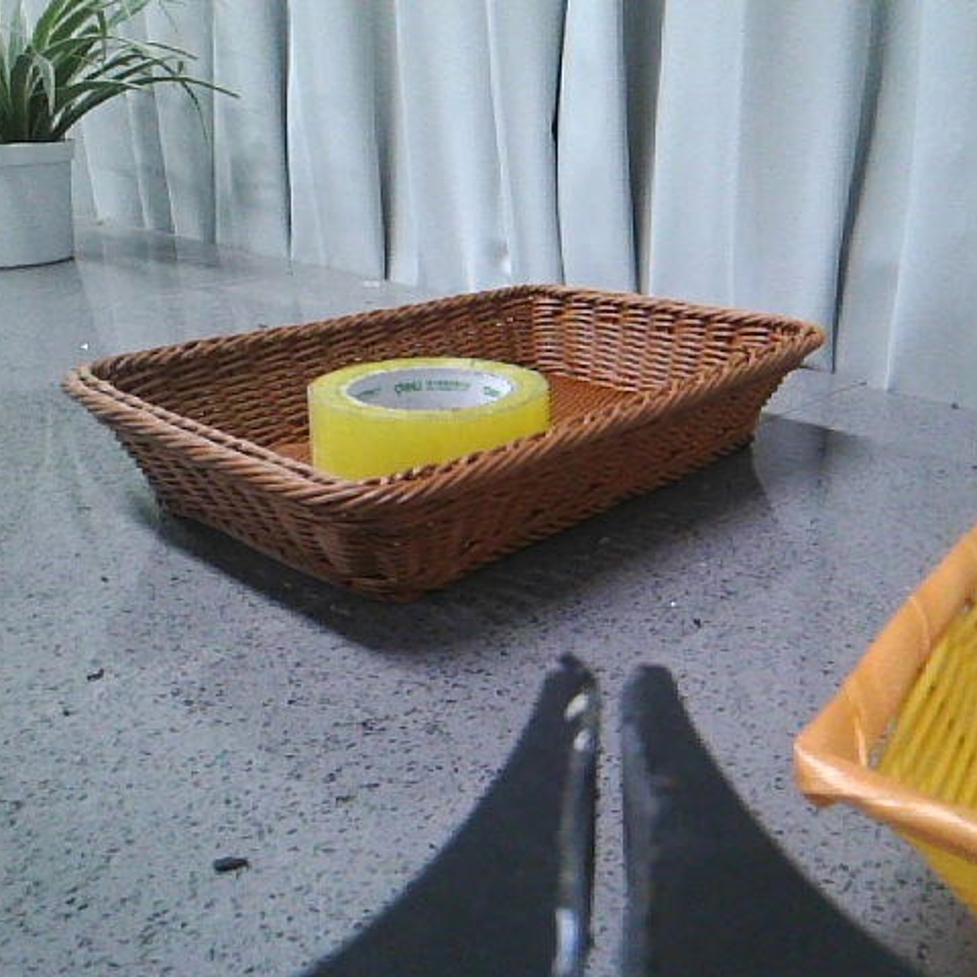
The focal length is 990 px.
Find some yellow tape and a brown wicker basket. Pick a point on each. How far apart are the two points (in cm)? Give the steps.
Yellow tape: pixel (393, 416), depth ≈ 41.8 cm
Brown wicker basket: pixel (434, 518), depth ≈ 36.2 cm
Offset in the image plane ≈ 4.8 cm
Depth offset = 41.8 - 36.2 = 5.6 cm
Straight-line distance = √(offset in the image plane² + depth offset²) = √(4.8² + 5.6²) = 7.4 cm
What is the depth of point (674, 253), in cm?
79.9
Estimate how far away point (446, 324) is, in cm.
63.2
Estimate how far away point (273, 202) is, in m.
1.174
